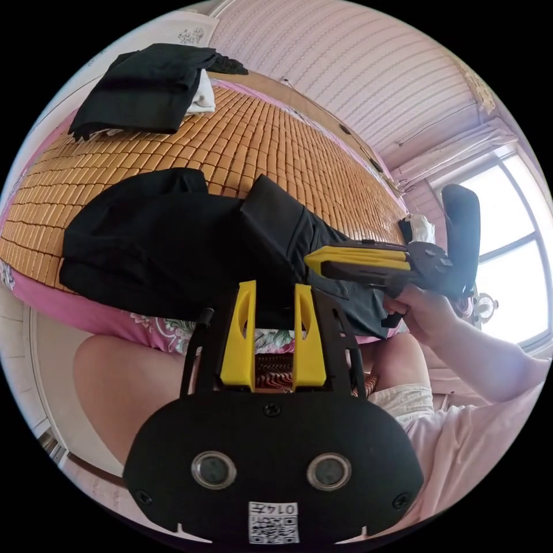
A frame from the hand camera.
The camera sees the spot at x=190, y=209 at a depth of 19.6 cm.
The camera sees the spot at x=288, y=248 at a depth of 26.7 cm.
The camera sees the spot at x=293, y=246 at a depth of 27.4 cm.
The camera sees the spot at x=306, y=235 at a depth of 29.6 cm.
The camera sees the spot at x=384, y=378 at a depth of 36.8 cm.
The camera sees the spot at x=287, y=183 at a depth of 33.6 cm.
